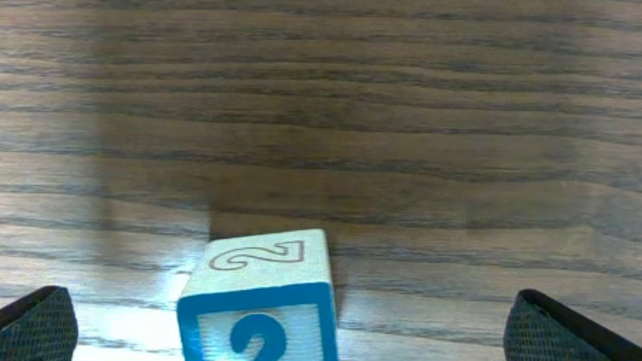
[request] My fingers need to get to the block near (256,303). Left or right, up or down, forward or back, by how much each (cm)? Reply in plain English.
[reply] I'd say 0.4 cm left, 1.0 cm up and 0.7 cm back.
